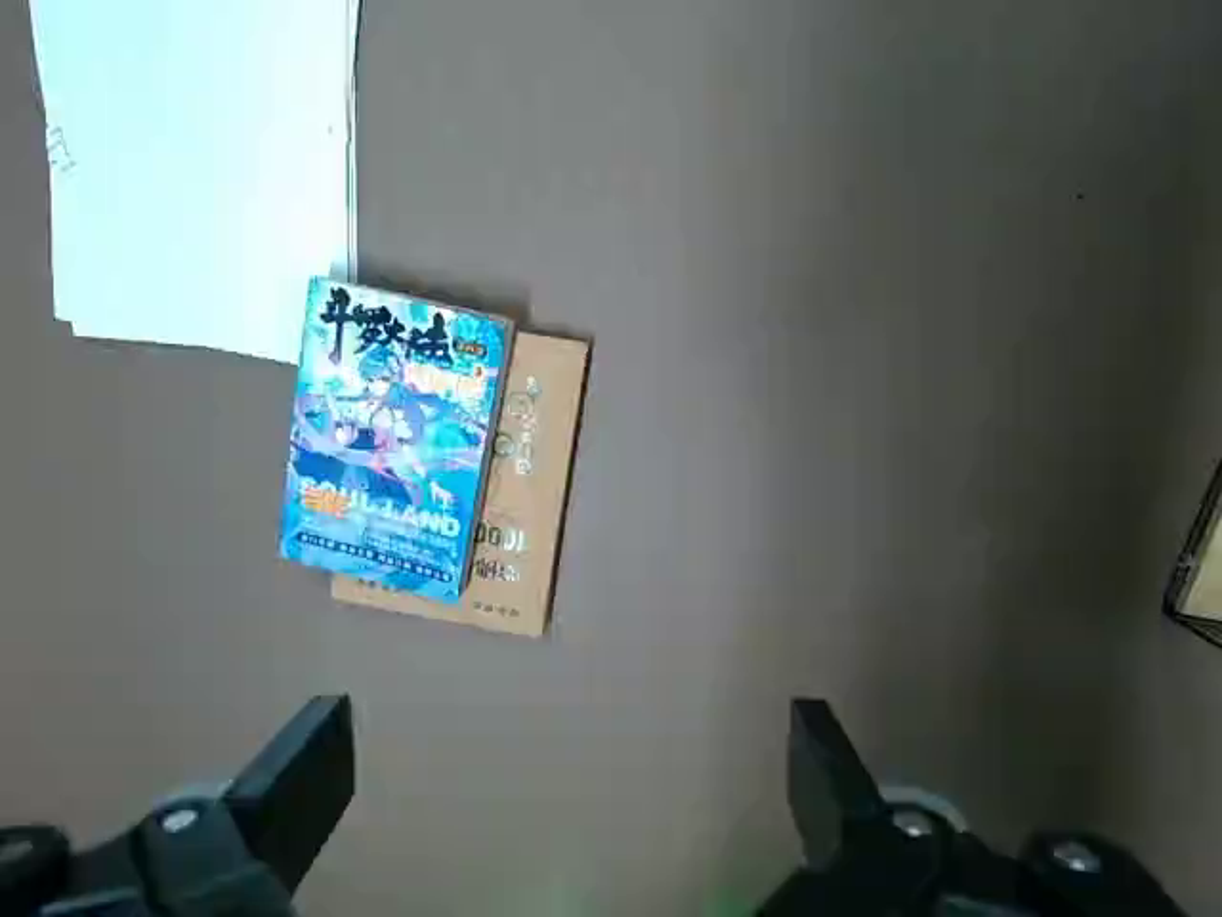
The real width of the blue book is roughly 15 cm.
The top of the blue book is 4 cm above the tabletop.
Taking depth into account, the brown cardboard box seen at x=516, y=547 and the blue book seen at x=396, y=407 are 14 cm apart.
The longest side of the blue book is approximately 21 cm.
